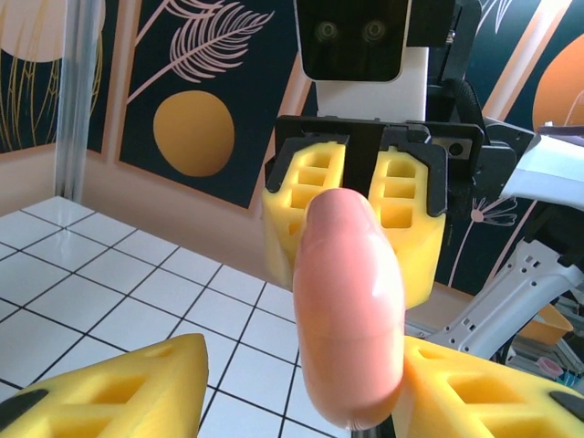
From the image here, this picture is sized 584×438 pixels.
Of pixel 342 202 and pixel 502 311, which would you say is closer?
pixel 342 202

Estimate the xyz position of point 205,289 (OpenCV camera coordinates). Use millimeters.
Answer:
(-159, 129, 679)

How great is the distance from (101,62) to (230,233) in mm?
435

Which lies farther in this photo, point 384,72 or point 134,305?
point 134,305

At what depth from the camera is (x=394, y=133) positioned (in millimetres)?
154

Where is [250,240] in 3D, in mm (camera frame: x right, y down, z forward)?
(-90, 44, 815)

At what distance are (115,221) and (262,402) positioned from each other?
503 millimetres

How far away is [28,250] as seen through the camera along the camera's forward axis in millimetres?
609

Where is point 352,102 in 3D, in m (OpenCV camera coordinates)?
(0.028, -0.054, 0.164)

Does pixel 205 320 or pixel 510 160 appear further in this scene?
pixel 205 320

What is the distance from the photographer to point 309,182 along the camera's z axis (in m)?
0.137

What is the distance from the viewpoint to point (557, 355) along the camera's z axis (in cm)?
85.8

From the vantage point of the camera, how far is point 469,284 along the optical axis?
0.769 meters

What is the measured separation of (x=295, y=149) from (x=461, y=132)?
7.8 centimetres

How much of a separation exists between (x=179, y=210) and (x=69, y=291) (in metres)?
0.302

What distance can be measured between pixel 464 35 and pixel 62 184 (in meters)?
0.854

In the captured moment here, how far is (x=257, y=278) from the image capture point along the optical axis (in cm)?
76.5

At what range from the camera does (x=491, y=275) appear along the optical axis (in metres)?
0.754

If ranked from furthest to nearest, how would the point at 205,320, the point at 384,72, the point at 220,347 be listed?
the point at 205,320 → the point at 220,347 → the point at 384,72

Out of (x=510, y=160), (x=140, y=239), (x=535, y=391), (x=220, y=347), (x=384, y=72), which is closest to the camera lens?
(x=535, y=391)

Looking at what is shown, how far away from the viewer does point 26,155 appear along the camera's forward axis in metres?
0.695

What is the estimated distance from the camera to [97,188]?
82.6cm

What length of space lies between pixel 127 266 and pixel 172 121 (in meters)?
0.308
